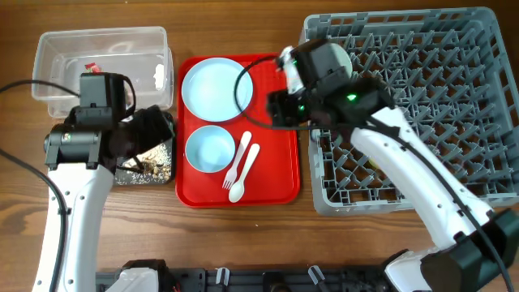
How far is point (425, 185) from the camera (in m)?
0.431
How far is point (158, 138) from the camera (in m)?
0.636
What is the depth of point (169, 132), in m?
0.656
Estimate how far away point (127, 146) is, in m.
0.563
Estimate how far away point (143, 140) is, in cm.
63.2
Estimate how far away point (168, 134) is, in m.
0.656
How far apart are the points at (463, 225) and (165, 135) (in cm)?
47.7
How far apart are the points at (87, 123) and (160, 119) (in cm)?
18.7
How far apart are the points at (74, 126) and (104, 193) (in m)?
0.092
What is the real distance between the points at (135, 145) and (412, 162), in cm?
41.2
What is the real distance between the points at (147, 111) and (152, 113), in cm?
2.7
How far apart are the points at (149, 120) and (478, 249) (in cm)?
50.9
